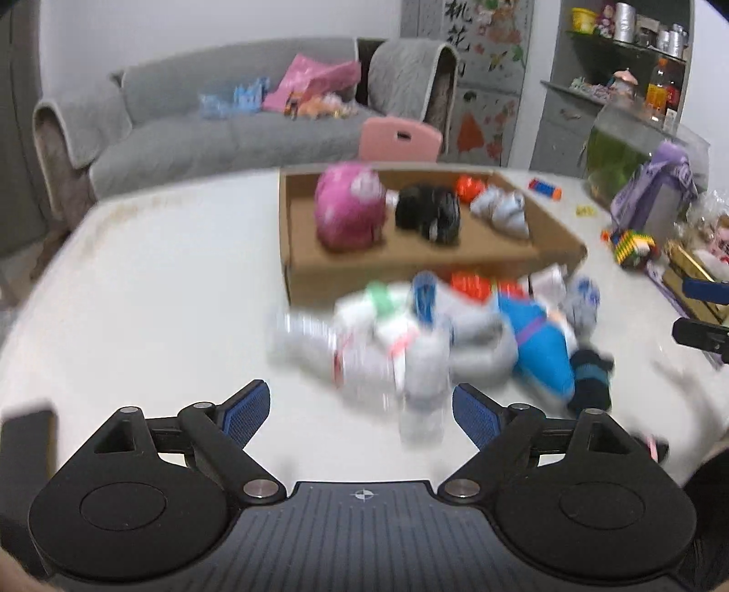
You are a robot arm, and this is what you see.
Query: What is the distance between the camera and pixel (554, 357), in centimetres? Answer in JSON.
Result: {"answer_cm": 21.9}
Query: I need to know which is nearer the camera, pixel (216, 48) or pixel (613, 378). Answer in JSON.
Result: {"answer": "pixel (613, 378)"}
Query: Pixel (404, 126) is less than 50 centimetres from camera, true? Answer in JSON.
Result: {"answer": false}
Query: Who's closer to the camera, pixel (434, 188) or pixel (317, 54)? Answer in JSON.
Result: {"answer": "pixel (434, 188)"}
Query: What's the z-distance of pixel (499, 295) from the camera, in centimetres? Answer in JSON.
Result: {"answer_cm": 26.5}
